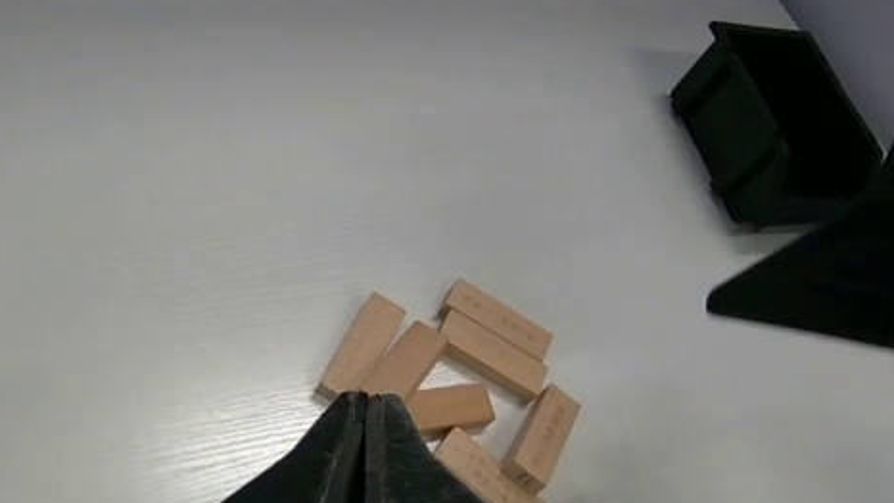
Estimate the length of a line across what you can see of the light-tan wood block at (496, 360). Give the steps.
Physical span ≈ 7.5 cm
Endpoints: (441, 327), (541, 387)
Span in the image = √((541 - 441)² + (387 - 327)²) = 117 px
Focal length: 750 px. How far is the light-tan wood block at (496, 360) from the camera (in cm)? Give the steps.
Depth = focal length · physical span / span in the image = 750 · 7.5 / 117 = 48.1 cm
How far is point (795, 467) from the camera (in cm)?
53.7
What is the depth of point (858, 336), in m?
0.318
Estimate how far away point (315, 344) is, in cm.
45.9
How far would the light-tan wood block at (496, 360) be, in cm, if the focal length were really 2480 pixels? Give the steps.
Depth = focal length · physical span / span in the image = 2480 · 7.5 / 117 = 159.0 cm
